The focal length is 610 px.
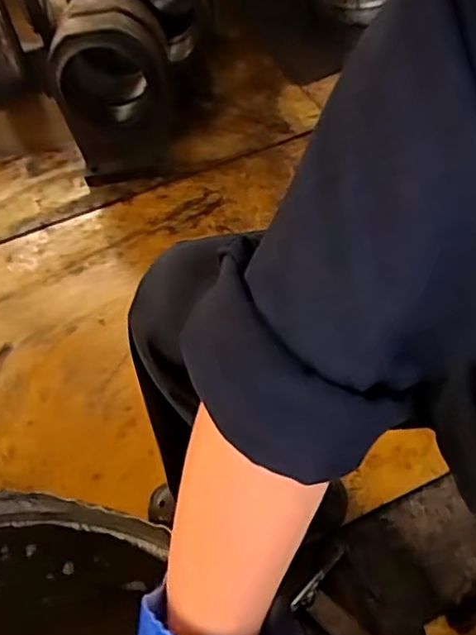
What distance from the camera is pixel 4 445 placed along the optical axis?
39.50 inches

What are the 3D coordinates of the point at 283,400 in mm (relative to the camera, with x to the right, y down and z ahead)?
(20, 36, 262)

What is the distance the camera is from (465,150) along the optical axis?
0.19m

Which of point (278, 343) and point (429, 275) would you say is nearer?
point (429, 275)

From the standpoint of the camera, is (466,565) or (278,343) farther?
(466,565)

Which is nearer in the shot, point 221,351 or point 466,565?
point 221,351

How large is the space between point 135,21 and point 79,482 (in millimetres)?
1022

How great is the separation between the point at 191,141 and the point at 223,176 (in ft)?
0.54

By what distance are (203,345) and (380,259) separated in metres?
0.09

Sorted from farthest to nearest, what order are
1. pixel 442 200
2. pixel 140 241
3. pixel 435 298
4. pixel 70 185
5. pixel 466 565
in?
pixel 70 185 → pixel 140 241 → pixel 466 565 → pixel 435 298 → pixel 442 200

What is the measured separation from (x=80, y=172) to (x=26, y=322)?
49.0 cm

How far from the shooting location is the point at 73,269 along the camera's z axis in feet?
4.23

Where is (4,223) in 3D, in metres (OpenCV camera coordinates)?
(-0.521, -0.208, 1.410)

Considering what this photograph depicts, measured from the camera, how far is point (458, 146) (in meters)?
0.19

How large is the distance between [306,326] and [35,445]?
85.6 centimetres

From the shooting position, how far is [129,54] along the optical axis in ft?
4.62

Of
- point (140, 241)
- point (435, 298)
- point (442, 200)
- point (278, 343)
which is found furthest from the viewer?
point (140, 241)

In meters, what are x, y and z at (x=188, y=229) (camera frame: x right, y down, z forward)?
(-0.109, -0.193, 1.369)

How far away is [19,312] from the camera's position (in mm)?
1216

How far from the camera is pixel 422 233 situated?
21.1 cm

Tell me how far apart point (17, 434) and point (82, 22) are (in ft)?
2.98

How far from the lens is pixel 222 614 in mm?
295

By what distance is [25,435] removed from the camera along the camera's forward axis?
3.335 feet
